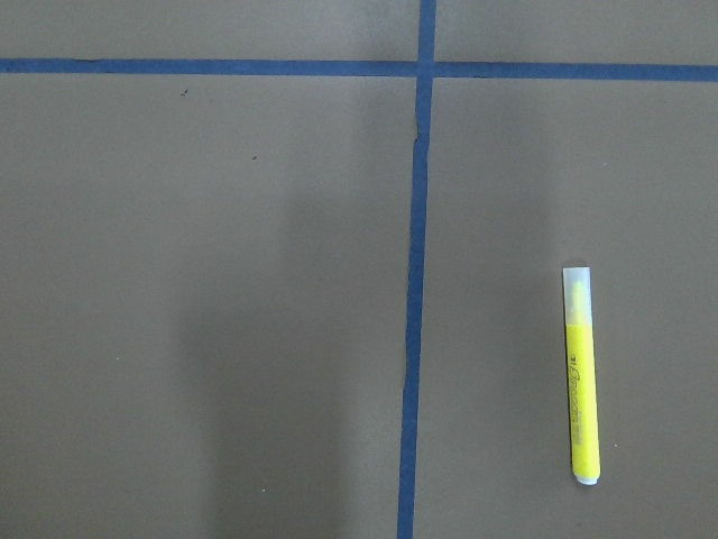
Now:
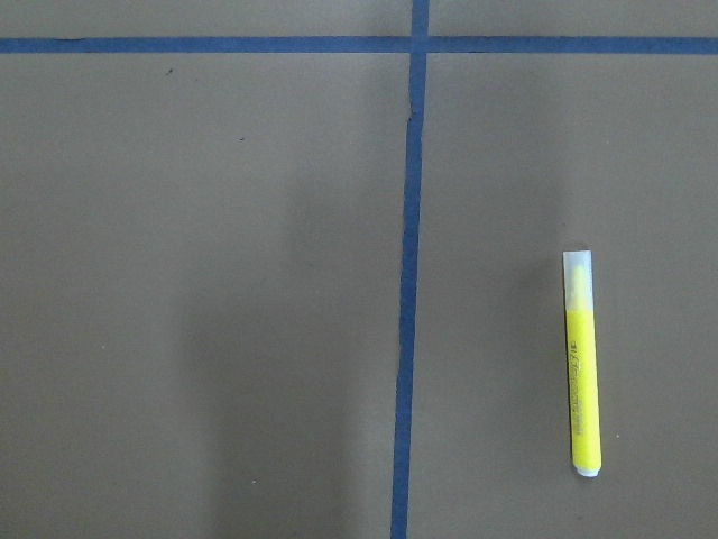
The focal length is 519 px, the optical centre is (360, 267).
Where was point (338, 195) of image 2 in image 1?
[347, 212]
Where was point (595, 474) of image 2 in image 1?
[594, 482]
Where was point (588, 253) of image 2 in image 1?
[587, 269]
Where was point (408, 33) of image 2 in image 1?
[415, 58]
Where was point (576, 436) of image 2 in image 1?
[576, 445]
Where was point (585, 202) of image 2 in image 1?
[583, 220]
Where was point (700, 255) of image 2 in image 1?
[693, 271]
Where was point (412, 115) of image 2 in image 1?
[418, 136]
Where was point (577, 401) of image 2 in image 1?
[576, 411]
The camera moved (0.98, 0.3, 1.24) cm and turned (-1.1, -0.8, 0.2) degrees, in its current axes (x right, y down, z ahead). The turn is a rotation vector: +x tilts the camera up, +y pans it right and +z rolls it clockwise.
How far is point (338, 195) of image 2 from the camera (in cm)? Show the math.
In image 1: (347, 212)
Lens distortion: small
With the camera's turn undone = (347, 212) rotated by (1.1, 0.8, -0.2) degrees = (354, 202)
Parallax in x = 354 - 338 = 16 px
Pixels from centre = 354 - 360 = -6 px
Depth = (focal length · move right - pixels from centre · move ahead) / parallax = (519 · 0.98 - (-6) · 1.24) / 16 = (508.62 - (-7.44)) / 16 = 516.06 / 16 = 32.3 cm
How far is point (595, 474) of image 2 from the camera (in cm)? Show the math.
In image 1: (594, 482)
Lens distortion: small
With the camera's turn undone = (594, 482) rotated by (1.1, 0.8, -0.2) degrees = (602, 471)
Parallax in x = 602 - 595 = 7 px, too small to triangulate
Estimated depth ≈ 30.6 cm
